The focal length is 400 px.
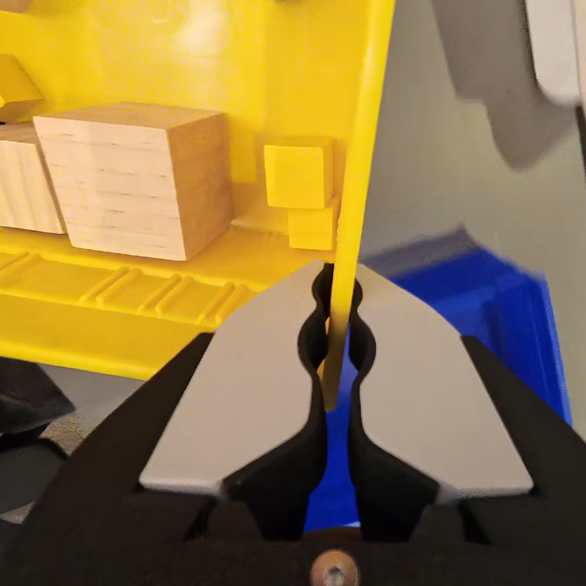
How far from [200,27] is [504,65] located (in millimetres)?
240

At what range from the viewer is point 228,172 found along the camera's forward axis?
0.618ft

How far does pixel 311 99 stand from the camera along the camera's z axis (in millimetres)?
170

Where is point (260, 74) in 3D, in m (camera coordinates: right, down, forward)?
(-0.012, -0.090, 0.170)

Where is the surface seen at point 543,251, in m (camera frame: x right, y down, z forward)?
(0.230, -0.038, 0.344)

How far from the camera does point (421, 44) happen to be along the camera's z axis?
29.3cm

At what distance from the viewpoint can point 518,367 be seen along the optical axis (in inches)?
14.08

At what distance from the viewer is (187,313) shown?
6.17 inches

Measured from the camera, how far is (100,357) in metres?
0.143

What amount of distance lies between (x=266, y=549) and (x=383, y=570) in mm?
15

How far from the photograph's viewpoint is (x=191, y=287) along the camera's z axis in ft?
0.557

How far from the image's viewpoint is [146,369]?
139 mm

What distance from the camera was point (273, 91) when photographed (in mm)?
172

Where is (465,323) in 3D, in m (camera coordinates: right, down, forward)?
(0.174, 0.030, 0.384)

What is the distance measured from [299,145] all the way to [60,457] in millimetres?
548
